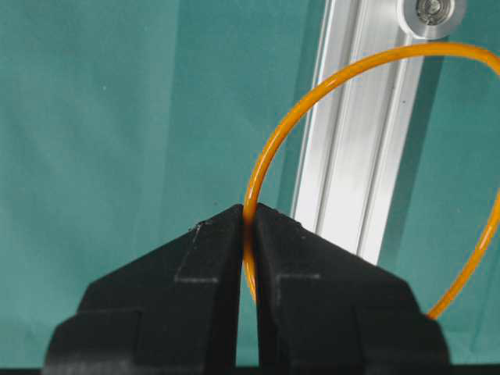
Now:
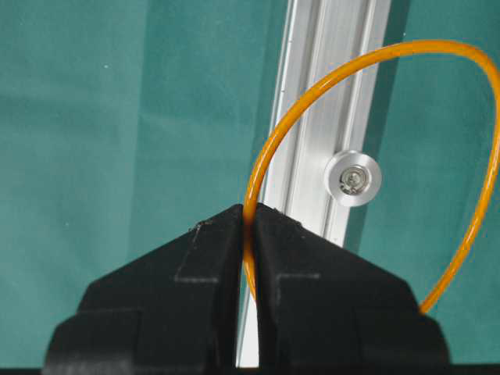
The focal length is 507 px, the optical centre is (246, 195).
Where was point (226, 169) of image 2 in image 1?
[279, 24]
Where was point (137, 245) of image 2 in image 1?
[178, 114]
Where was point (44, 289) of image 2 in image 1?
[78, 163]
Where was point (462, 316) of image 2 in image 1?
out of view
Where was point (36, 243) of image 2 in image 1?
[69, 108]
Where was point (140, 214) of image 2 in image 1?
[182, 77]
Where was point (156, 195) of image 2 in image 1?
[200, 55]
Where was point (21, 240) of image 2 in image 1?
[54, 104]
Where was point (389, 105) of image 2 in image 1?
out of view
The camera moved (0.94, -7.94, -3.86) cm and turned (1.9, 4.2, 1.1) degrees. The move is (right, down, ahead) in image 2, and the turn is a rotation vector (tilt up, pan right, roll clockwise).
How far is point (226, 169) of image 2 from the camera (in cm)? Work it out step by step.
Same point in image 1: (279, 24)
Lens distortion: small
Without the rotation = (279, 24) rotated by (-1.9, -4.2, -1.1) degrees = (239, 43)
Disparity in y = 43 − 169 = -126 px
Pixels from centre = 43 − 195 = -152 px
Depth = (focal length × move down − pixels from centre × move ahead) ÷ disparity = (507 × (-7.94) − (-152) × (-3.86)) ÷ (-126) = (-4025.58 − 586.72) ÷ (-126) = -4612.3 ÷ (-126) = 36.6 cm
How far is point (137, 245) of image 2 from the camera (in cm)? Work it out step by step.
Same point in image 1: (178, 114)
Lens distortion: small
Without the rotation = (178, 114) rotated by (-1.9, -4.2, -1.1) degrees = (139, 132)
Disparity in y = 132 − 245 = -113 px
Pixels from centre = 132 − 195 = -63 px
Depth = (focal length × move down − pixels from centre × move ahead) ÷ disparity = (507 × (-7.94) − (-63) × (-3.86)) ÷ (-113) = (-4025.58 − 243.18) ÷ (-113) = -4268.76 ÷ (-113) = 37.8 cm
